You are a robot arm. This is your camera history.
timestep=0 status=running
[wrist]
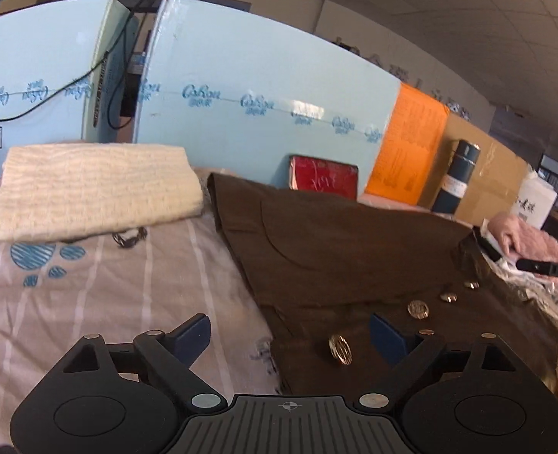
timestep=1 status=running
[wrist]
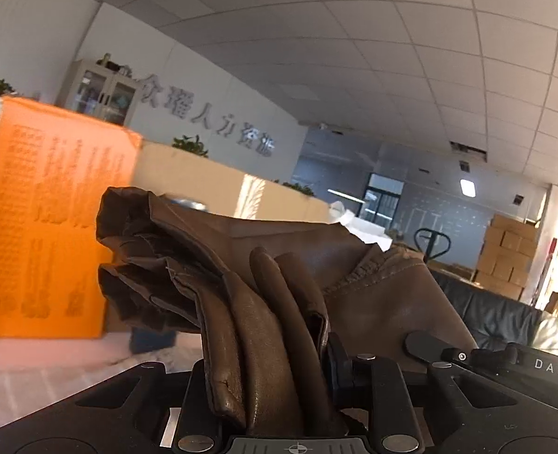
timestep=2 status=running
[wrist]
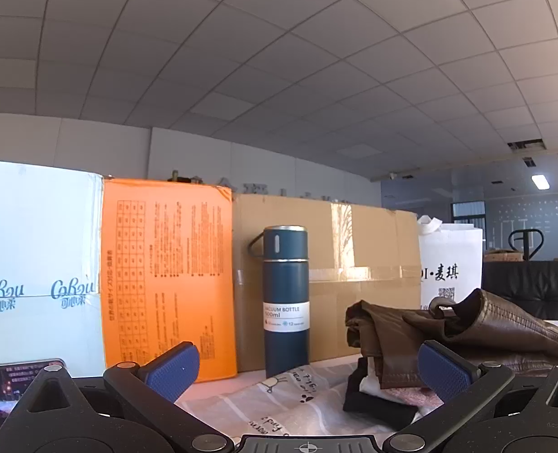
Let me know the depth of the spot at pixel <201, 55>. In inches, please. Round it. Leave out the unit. 103
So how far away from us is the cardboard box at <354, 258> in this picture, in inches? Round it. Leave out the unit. 24
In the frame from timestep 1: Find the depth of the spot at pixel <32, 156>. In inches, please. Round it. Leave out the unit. 12
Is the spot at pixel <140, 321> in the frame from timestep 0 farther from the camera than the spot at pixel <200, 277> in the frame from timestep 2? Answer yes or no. no
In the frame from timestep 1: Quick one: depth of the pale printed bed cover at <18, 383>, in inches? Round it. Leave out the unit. 10
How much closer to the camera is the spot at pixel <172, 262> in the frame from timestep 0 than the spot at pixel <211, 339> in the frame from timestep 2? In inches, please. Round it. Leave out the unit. 9
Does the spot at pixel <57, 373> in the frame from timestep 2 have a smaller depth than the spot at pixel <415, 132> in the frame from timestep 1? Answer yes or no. yes
